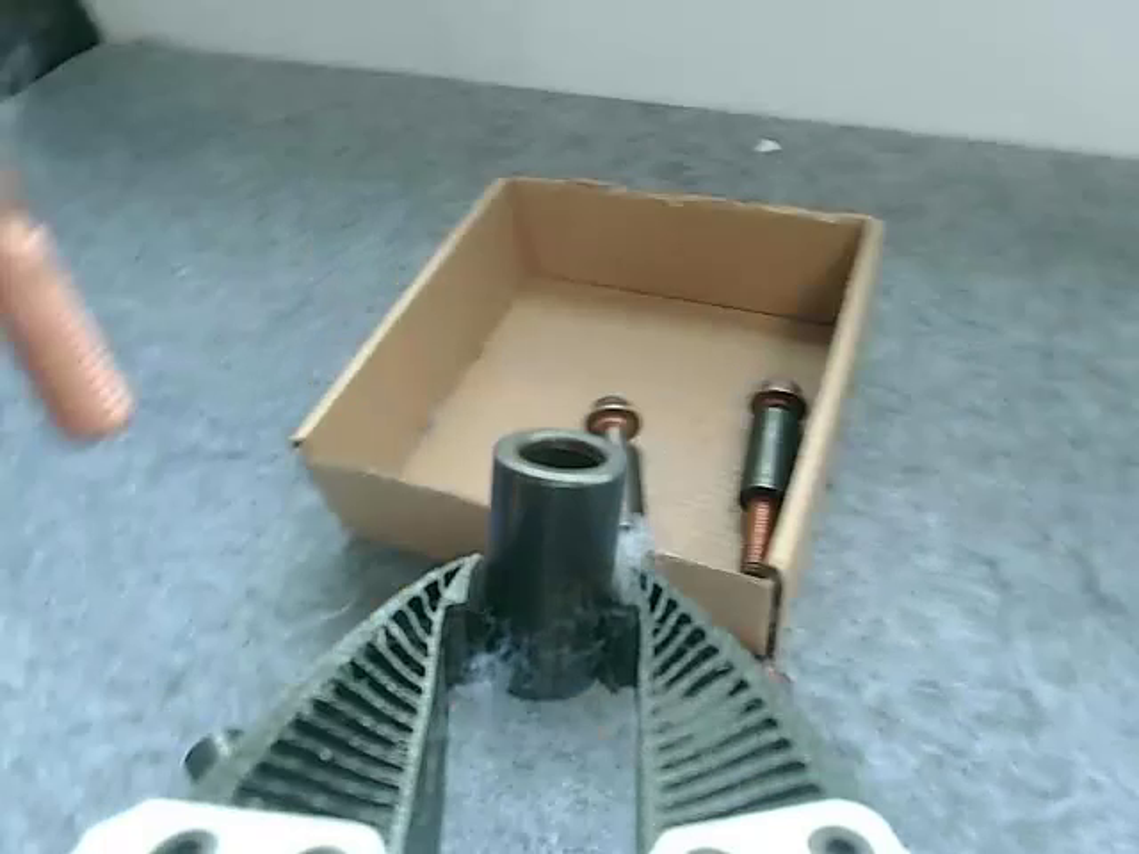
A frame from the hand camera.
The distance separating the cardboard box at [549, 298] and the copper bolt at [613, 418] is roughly 9.3 cm.
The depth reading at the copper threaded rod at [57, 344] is 9.8 cm.
